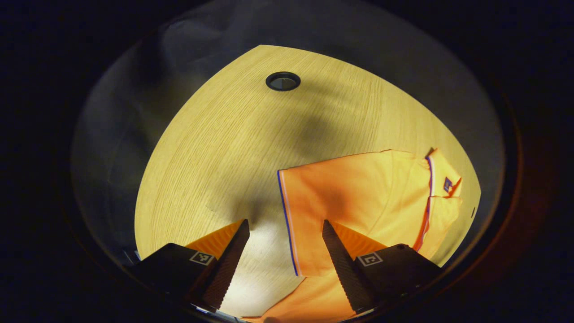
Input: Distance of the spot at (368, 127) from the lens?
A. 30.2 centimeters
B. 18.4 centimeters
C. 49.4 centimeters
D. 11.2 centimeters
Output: B. 18.4 centimeters
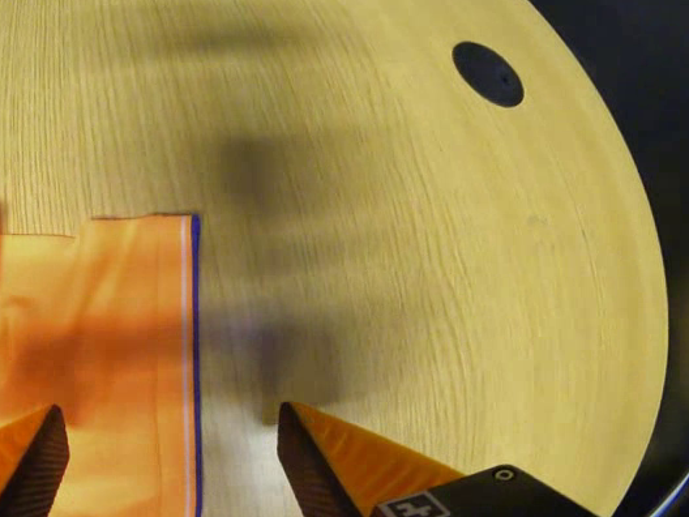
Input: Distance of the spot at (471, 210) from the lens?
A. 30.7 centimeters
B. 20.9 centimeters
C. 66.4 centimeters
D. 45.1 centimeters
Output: B. 20.9 centimeters
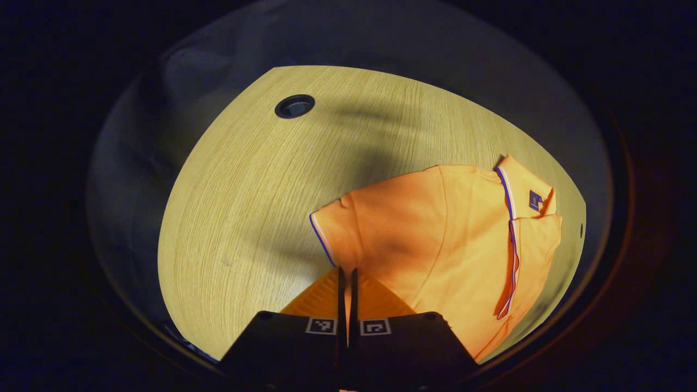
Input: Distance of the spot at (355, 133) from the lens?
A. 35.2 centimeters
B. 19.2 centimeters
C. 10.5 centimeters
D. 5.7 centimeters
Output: B. 19.2 centimeters
